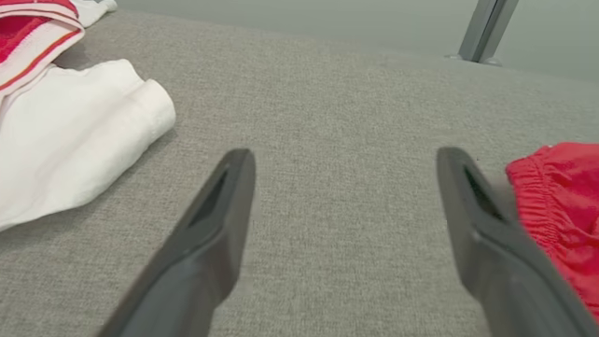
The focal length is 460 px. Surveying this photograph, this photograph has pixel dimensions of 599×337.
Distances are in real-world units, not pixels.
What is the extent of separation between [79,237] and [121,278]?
0.029 meters

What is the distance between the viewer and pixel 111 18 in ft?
1.279

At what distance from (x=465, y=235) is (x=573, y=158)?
19.4cm

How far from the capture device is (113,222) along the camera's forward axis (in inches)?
8.53

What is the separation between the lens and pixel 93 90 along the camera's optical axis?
271 millimetres

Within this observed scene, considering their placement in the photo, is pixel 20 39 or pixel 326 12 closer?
pixel 20 39

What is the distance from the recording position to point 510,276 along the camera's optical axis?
0.225 feet

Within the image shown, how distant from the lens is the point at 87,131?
23.8 centimetres

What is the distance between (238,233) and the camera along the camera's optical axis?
89 millimetres

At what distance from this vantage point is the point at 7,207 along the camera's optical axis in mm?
204

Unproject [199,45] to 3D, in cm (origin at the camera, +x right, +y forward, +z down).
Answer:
(-7.7, 36.1, -9.6)

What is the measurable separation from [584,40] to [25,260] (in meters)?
0.779

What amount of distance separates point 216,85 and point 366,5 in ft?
1.342

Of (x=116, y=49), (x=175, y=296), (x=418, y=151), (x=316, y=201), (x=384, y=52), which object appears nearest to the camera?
(x=175, y=296)

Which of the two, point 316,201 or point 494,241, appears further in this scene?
point 316,201

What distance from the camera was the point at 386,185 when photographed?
25.2cm

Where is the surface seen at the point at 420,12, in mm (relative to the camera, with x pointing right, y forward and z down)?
(178, 650, -232)

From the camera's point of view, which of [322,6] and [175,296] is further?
[322,6]

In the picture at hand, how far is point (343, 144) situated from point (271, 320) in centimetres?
11.9

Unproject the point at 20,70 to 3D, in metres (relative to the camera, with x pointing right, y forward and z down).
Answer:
(-0.157, 0.273, -0.056)

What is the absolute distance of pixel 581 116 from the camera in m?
0.350

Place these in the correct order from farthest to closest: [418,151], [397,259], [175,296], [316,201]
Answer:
[418,151] > [316,201] > [397,259] > [175,296]

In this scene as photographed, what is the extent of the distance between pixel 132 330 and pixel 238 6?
2.102 feet
